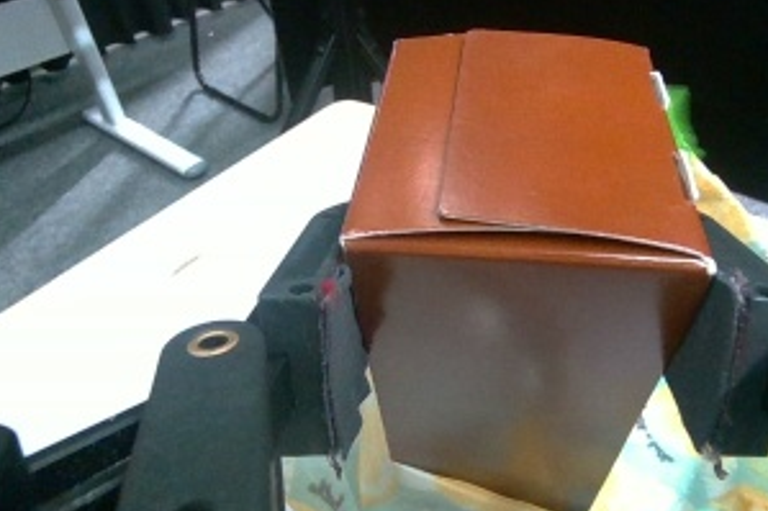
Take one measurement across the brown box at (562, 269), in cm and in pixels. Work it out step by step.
Physical span ≈ 5.3 cm
Opposite edges: (349, 208), (695, 308)
Apparent span = sqrt((695 - 349)^2 + (308 - 208)^2) = 360 px
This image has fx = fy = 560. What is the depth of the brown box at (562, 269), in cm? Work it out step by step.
Distance from the camera = focal length * physical span / apparent span = 560 * 5.3 / 360 = 8.2 cm
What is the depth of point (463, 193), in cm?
8.4
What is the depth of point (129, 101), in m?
1.735
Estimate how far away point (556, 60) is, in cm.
12.8
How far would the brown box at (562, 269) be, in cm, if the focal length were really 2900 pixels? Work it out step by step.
Distance from the camera = focal length * physical span / apparent span = 2900 * 5.3 / 360 = 42.7 cm
